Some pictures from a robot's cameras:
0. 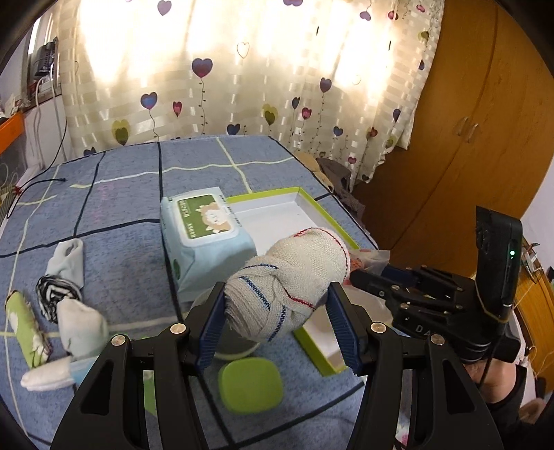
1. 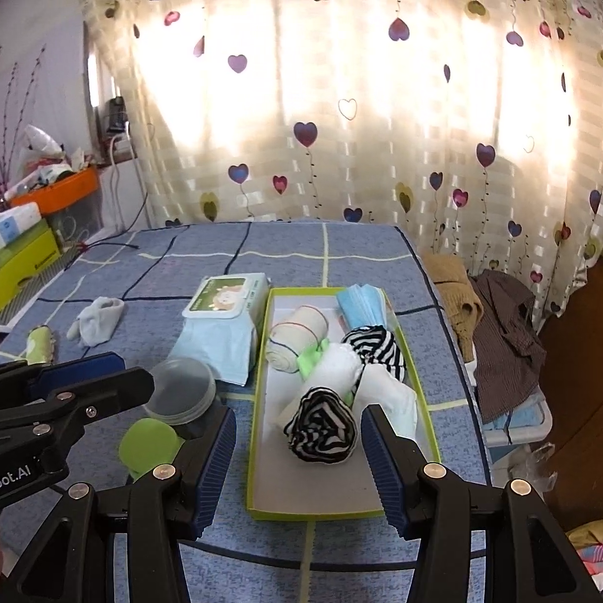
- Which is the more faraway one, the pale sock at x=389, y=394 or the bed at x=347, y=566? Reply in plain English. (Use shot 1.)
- The pale sock is further.
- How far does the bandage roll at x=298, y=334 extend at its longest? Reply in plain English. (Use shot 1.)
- My estimate is 3.3 inches.
